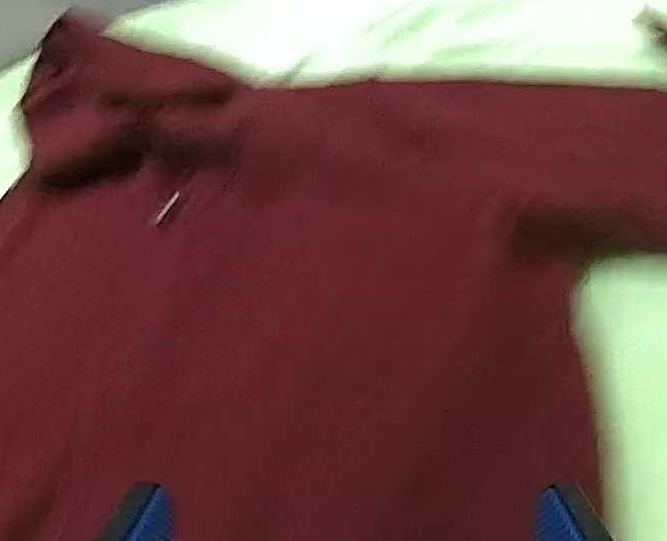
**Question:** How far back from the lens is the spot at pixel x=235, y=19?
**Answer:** 54.3 cm from the camera.

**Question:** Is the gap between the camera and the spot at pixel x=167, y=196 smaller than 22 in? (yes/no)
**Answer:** yes

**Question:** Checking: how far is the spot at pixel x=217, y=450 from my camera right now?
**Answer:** It's 21.8 cm away.

